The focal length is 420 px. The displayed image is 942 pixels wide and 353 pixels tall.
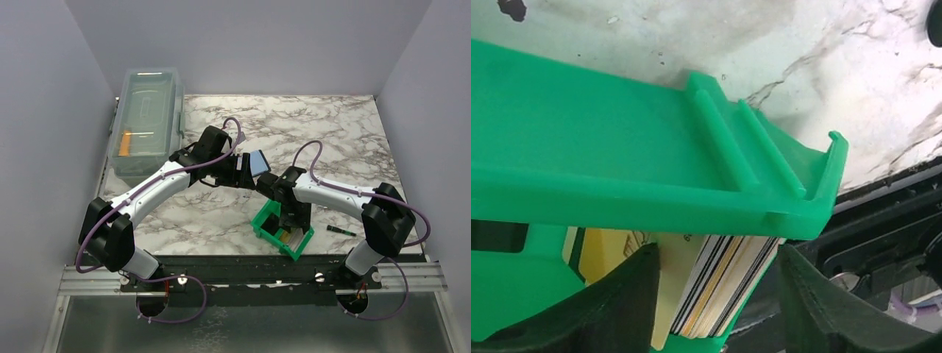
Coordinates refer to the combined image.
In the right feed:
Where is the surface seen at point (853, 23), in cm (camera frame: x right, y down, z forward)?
(5.8, -6.0, 16.4)

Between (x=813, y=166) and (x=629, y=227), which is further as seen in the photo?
(x=813, y=166)

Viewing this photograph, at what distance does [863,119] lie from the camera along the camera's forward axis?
0.196 meters

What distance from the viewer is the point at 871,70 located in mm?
180

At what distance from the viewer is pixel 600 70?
0.495 feet

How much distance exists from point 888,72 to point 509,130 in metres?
0.155

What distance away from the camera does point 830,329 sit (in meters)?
0.073

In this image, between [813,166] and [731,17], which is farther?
[731,17]

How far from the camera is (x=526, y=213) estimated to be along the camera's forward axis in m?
0.081

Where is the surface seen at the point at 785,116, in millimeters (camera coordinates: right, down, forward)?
(35, -26, 184)

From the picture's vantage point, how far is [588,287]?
104mm

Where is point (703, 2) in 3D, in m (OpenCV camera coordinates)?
(-0.001, -0.059, 0.145)

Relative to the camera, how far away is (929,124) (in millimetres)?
210

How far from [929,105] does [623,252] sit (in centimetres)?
16.2

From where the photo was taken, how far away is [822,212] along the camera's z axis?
10.4 cm

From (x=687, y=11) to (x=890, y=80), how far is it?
0.099m

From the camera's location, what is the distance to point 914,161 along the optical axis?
0.738ft

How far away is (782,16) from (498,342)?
0.447ft

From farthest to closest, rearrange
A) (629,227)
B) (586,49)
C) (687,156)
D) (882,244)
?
(882,244) > (586,49) > (687,156) > (629,227)

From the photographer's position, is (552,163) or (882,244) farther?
(882,244)

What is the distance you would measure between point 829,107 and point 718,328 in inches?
4.31

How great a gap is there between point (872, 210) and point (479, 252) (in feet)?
0.687

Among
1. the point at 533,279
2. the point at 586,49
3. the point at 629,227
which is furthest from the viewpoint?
the point at 533,279
